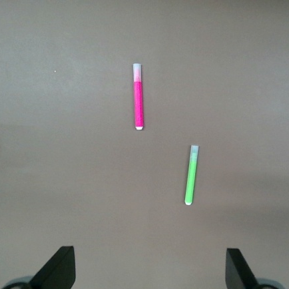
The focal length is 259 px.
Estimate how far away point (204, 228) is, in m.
0.591
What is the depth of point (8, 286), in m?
0.109
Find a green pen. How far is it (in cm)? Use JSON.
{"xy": [191, 175], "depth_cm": 56.2}
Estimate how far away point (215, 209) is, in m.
0.583
